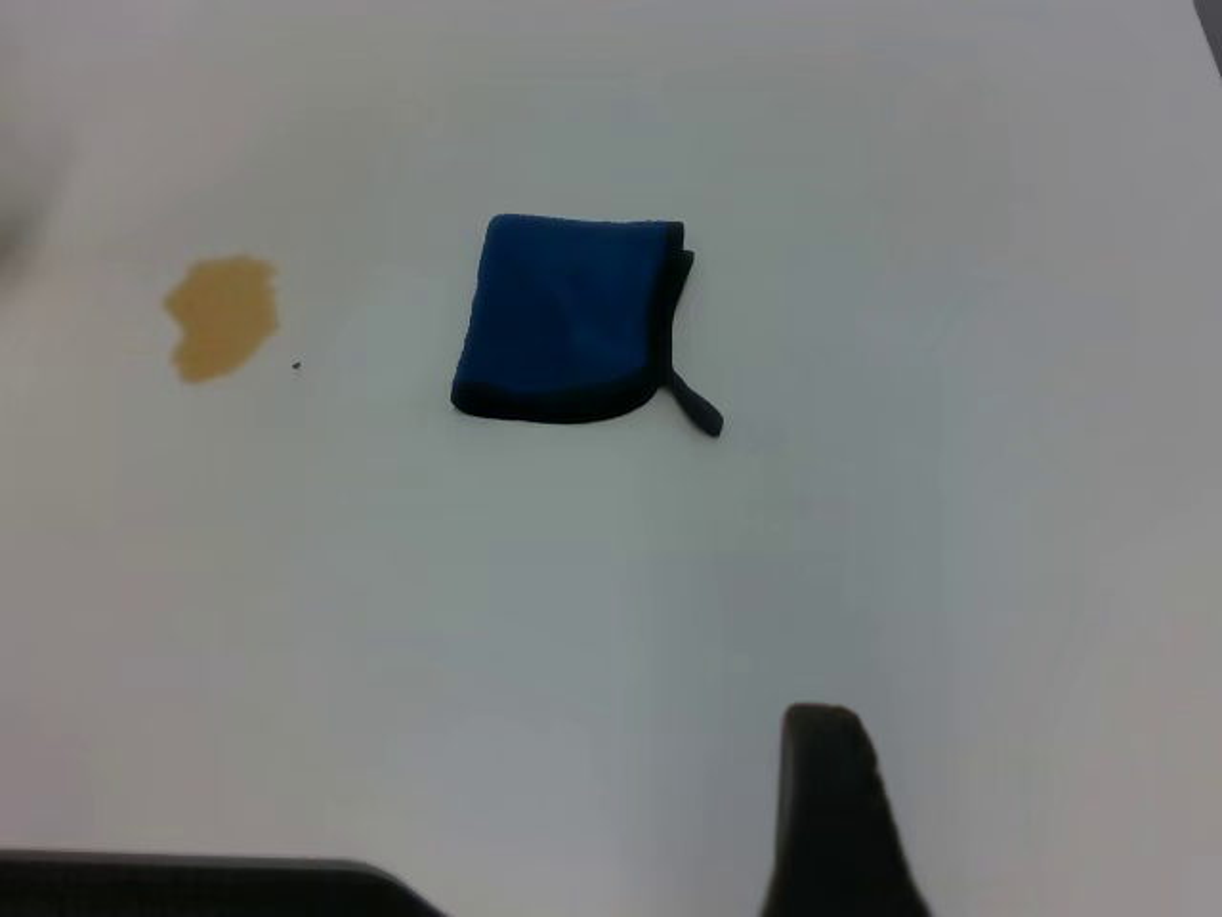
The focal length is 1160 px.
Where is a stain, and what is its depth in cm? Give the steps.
Position in the image: (222, 318)
Edges: (178, 325), (277, 308)
Size in pixels = √((277 - 178)² + (325 - 308)²) = 100 px
Actual size ≈ 5.1 cm
Depth = focal length · actual size / size in pixels = 1160 · 5.1 / 100 = 59.2 cm
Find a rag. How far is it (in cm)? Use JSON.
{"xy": [569, 344], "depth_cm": 57.9}
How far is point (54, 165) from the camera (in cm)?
67.0
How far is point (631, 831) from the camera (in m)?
0.462
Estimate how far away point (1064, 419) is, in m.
0.556
